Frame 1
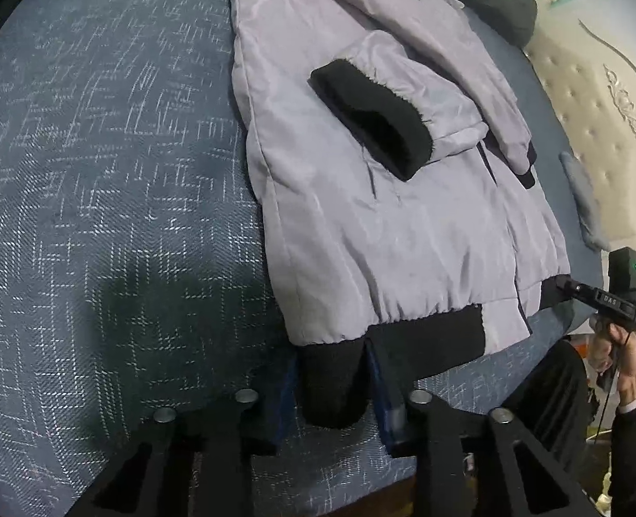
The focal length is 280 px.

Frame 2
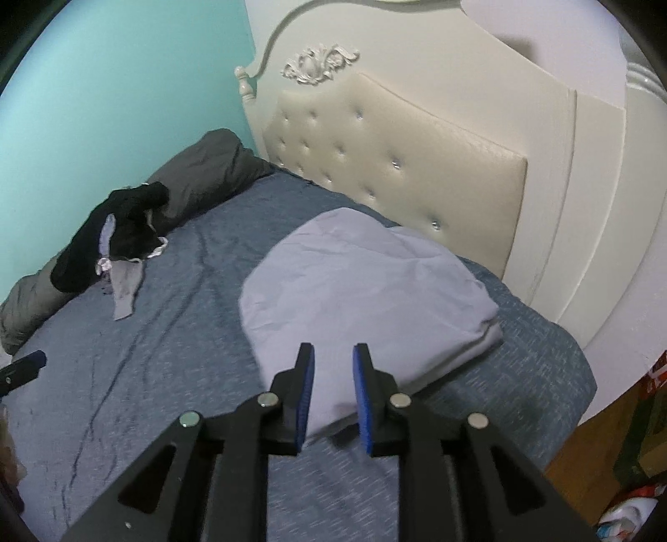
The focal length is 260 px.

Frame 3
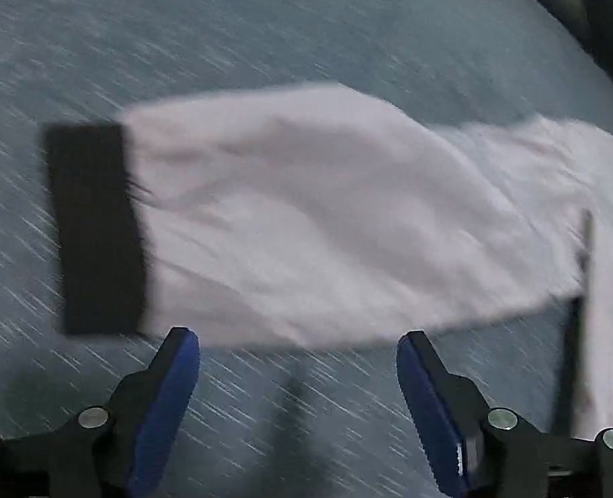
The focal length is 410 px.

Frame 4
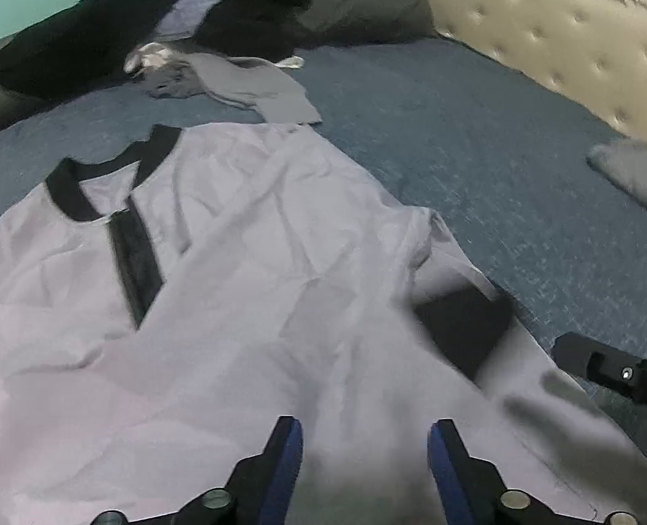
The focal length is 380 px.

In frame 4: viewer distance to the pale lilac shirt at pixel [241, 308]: 23.7 centimeters.
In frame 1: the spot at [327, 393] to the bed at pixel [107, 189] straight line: 13.3 centimeters.
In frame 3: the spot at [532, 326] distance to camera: 26.7 centimeters.
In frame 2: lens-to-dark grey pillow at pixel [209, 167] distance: 80.6 centimeters.
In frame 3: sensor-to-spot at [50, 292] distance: 13.8 centimeters.
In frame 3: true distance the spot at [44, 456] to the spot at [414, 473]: 17.4 centimeters.
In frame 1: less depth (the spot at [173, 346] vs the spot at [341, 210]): The spot at [173, 346].
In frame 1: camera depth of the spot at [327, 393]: 10.3 centimeters.
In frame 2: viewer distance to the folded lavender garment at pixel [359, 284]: 28.6 centimeters.
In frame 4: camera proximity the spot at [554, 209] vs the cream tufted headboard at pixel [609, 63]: The spot at [554, 209].
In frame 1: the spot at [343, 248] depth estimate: 12.1 centimeters.
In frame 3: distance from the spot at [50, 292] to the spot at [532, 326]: 29.6 centimeters.
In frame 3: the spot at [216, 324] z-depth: 16.5 centimeters.
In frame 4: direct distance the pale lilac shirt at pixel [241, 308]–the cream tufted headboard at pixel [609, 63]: 99.1 centimeters.
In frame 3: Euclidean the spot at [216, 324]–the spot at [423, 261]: 11.5 centimeters.
